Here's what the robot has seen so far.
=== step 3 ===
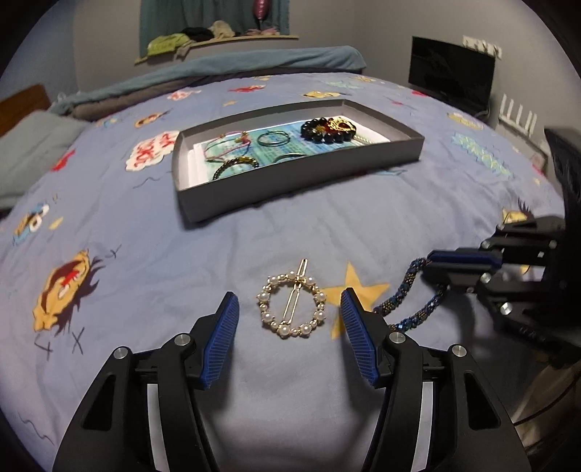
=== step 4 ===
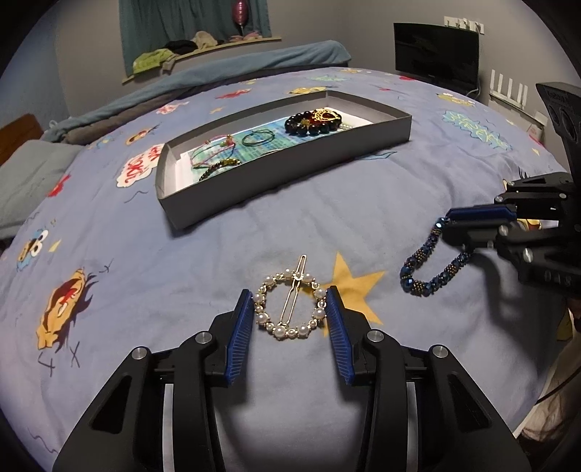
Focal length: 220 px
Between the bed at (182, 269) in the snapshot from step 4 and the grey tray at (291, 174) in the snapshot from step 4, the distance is 12.3 cm.
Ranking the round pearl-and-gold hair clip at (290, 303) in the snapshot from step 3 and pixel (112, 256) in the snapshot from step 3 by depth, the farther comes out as pixel (112, 256) in the snapshot from step 3.
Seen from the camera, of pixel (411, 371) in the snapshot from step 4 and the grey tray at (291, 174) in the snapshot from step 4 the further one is the grey tray at (291, 174) in the snapshot from step 4.
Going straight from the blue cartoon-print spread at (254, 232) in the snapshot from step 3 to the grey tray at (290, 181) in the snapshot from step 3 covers 6.1 cm.
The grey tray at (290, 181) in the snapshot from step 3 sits 19.8 cm from the camera.
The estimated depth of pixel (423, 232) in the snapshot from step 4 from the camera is 13.7 cm.
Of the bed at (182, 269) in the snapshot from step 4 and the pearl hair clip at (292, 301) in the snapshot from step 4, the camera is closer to the pearl hair clip.
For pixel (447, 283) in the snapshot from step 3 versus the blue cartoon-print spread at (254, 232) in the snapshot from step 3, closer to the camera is pixel (447, 283) in the snapshot from step 3.
